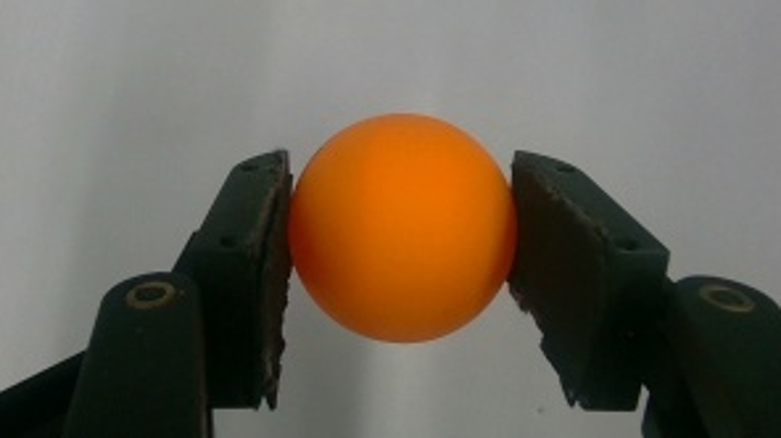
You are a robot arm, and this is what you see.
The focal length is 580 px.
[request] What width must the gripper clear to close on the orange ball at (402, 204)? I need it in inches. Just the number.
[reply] 1.3
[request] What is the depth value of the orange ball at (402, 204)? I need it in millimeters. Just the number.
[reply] 77
